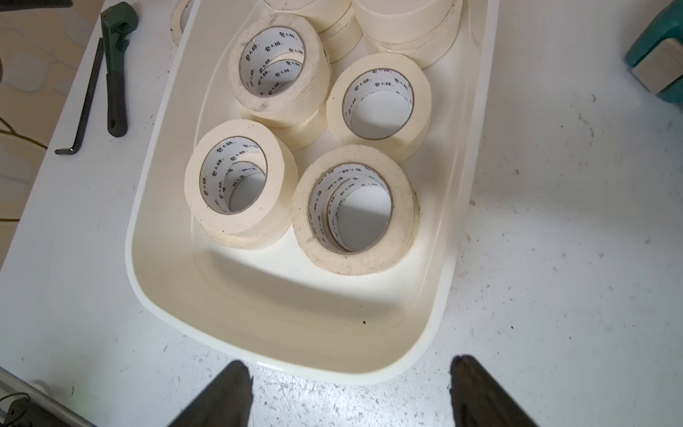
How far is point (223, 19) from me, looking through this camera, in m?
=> That's 0.348 m.
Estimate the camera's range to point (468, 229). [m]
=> Estimated at 0.297 m.
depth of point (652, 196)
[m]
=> About 0.265 m.
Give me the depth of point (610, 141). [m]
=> 0.282 m.
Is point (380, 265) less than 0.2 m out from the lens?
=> no
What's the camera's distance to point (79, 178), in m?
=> Roughly 0.446 m from the viewpoint.
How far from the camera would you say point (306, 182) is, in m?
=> Approximately 0.272 m.
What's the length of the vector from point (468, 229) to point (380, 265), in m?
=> Somewhere around 0.121 m.
